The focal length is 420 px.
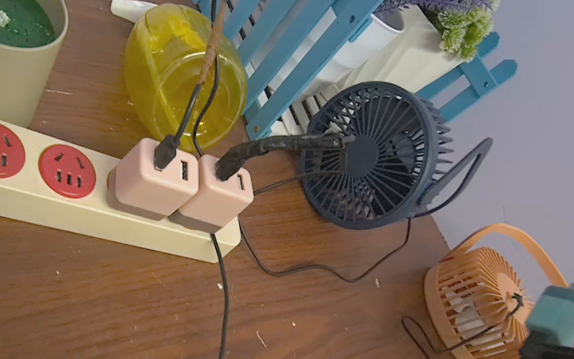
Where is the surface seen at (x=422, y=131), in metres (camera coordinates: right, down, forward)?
(0.115, -0.036, 0.445)

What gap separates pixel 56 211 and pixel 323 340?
10.45 inches

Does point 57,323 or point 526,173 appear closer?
point 57,323

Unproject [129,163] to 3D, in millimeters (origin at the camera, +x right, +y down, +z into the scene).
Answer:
(-101, -9, 259)

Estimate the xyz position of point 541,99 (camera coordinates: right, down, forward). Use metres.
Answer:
(0.321, -0.091, 0.700)

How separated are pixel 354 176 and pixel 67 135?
28.8 centimetres

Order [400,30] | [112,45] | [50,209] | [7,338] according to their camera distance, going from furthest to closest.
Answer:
[400,30] → [112,45] → [50,209] → [7,338]

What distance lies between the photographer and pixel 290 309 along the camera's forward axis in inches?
15.45

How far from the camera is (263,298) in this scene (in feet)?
1.23

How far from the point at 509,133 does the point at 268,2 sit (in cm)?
41.0

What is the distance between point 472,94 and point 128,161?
1.683 feet

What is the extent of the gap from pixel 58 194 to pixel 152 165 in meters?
0.06

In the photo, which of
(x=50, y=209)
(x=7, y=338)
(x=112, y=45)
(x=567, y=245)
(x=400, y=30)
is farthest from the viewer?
(x=567, y=245)

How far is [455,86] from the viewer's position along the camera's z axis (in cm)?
67.5

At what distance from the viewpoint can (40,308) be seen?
230 millimetres

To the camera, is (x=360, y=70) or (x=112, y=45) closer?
(x=112, y=45)

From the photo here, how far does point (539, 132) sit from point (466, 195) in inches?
4.41

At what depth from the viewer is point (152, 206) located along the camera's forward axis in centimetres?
27.2

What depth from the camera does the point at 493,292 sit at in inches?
20.59

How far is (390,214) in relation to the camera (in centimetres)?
45.3

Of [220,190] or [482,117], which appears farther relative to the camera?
[482,117]

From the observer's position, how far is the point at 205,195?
0.28 meters

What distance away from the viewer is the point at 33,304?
228mm
